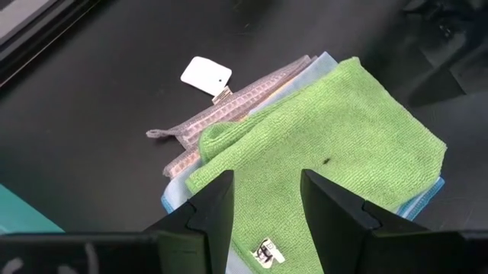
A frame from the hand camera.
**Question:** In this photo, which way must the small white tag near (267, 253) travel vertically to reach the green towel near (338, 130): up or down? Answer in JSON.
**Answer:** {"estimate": "up"}

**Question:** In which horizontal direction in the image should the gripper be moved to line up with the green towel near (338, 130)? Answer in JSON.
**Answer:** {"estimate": "right"}

